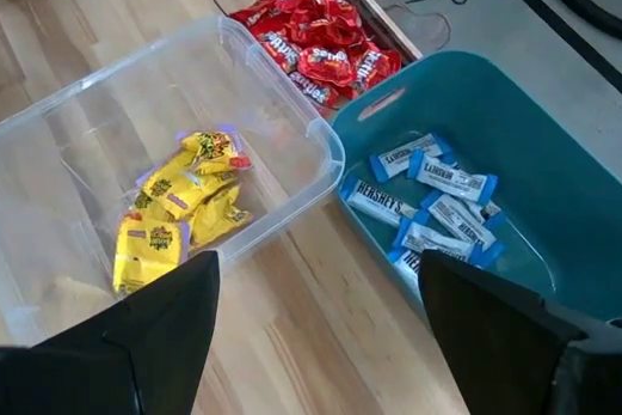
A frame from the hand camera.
To tap the yellow packet seen at [217, 218] on the edge farthest from the gripper, which edge should the gripper aim for, left or right as seen by the camera? left
Is the yellow packet seen at [217, 218] closer to the image's right edge than to its left edge? no
